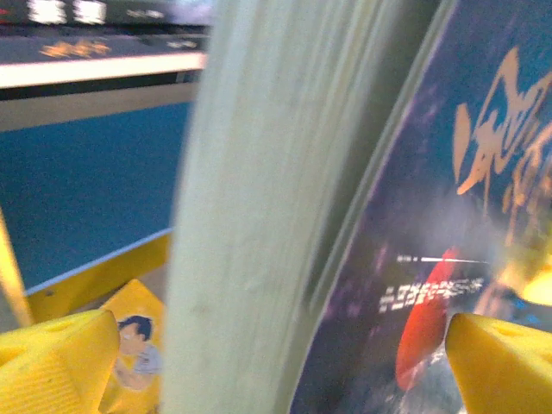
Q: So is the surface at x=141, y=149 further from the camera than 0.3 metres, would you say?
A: yes
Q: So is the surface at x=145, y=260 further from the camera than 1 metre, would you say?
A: no
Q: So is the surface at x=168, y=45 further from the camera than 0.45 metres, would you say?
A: no
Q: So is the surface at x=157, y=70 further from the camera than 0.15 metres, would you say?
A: yes
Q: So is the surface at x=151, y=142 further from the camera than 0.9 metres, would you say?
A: no
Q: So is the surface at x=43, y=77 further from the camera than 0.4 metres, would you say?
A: no
